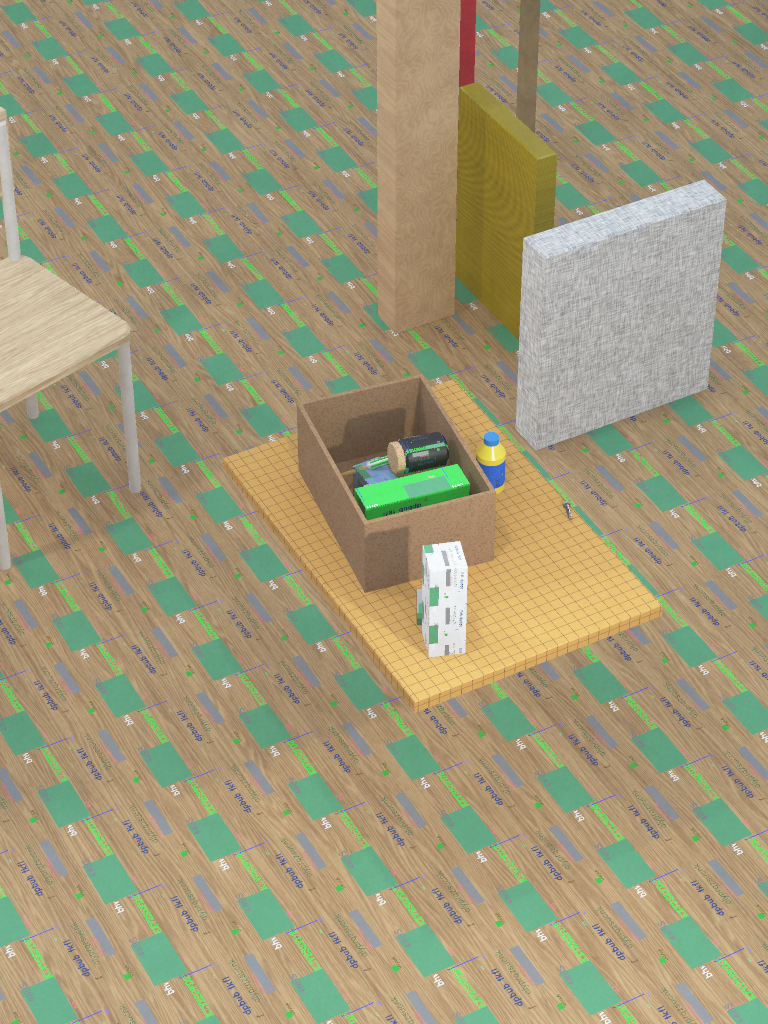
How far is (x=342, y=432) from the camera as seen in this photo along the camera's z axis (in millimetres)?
5082

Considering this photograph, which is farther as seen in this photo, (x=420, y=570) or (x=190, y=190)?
(x=190, y=190)

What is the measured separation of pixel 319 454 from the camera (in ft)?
16.167

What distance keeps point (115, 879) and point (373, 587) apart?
82.0 centimetres

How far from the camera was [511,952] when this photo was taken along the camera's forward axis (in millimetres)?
4974

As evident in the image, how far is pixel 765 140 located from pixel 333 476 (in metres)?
2.704

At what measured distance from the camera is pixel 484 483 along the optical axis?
15.849ft

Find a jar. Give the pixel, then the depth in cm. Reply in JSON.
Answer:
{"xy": [418, 453], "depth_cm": 490.6}

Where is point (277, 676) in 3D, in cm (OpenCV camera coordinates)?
(-22.7, 35.1, 554.4)

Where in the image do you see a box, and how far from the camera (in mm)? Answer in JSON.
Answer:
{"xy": [444, 599], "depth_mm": 4626}

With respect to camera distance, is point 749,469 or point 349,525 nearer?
point 349,525

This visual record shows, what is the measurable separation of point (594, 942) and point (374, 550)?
89.1cm

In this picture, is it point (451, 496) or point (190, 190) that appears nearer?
point (451, 496)

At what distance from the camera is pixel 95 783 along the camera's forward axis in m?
5.309

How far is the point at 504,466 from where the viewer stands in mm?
5033

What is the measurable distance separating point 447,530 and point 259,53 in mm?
3018

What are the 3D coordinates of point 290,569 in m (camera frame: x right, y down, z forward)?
(-0.209, 0.128, 5.801)

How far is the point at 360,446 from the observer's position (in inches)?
201.66

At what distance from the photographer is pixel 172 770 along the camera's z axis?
5.336 meters
